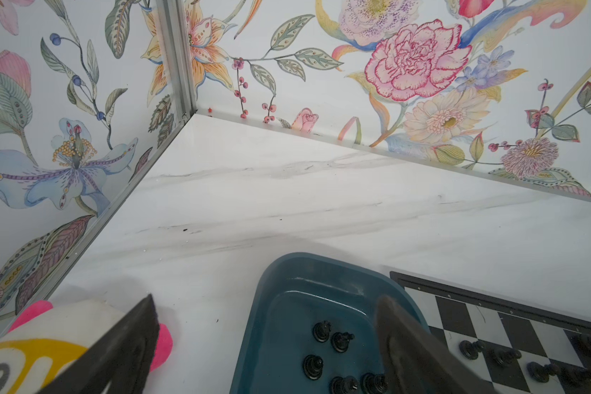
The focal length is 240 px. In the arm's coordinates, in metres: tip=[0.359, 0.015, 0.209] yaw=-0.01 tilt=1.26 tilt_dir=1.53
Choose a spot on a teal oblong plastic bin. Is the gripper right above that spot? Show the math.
Teal oblong plastic bin: pixel (311, 288)
Where the gripper would land: (248, 379)
Gap right in the picture ≈ 0.073 m
Gap up in the picture ≈ 0.084 m
Picture right, in the arm's axes = (cos(yaw), sin(yaw)) = (cos(-0.01), sin(-0.01)) = (1.000, -0.010)
Picture up, in the arm's axes = (-sin(yaw), cos(yaw)) = (0.010, 1.000)
Move = gap right * picture right + gap up * picture up = 0.073 * (1.000, -0.010) + 0.084 * (0.010, 1.000) = (0.074, 0.083) m
Target = tip + move = (0.359, 0.015) + (0.074, 0.083) = (0.433, 0.098) m
Distance to move = sqrt(0.074^2 + 0.083^2) = 0.111 m
Lined up (within 0.02 m)? 0.111 >= 0.02, so no
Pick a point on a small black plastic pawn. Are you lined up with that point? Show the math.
Small black plastic pawn: pixel (375, 379)
Where the gripper would land: (248, 379)
Gap right in the picture ≈ 0.126 m
Gap up in the picture ≈ 0.003 m
Picture right, in the arm's axes = (cos(yaw), sin(yaw)) = (cos(-0.01), sin(-0.01)) = (1.000, -0.010)
Picture up, in the arm's axes = (-sin(yaw), cos(yaw)) = (0.010, 1.000)
Move = gap right * picture right + gap up * picture up = 0.126 * (1.000, -0.010) + 0.003 * (0.010, 1.000) = (0.126, 0.002) m
Target = tip + move = (0.359, 0.015) + (0.126, 0.002) = (0.485, 0.017) m
Distance to move = sqrt(0.126^2 + 0.002^2) = 0.126 m
Lined up (within 0.02 m)? 0.126 >= 0.02, so no
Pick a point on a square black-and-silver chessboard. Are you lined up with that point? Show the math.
Square black-and-silver chessboard: pixel (463, 314)
Where the gripper would land: (248, 379)
Gap right in the picture ≈ 0.247 m
Gap up in the picture ≈ 0.057 m
Picture right, in the arm's axes = (cos(yaw), sin(yaw)) = (cos(-0.01), sin(-0.01)) = (1.000, -0.010)
Picture up, in the arm's axes = (-sin(yaw), cos(yaw)) = (0.010, 1.000)
Move = gap right * picture right + gap up * picture up = 0.247 * (1.000, -0.010) + 0.057 * (0.010, 1.000) = (0.248, 0.055) m
Target = tip + move = (0.359, 0.015) + (0.248, 0.055) = (0.607, 0.070) m
Distance to move = sqrt(0.248^2 + 0.055^2) = 0.254 m
Lined up (within 0.02 m)? 0.254 >= 0.02, so no
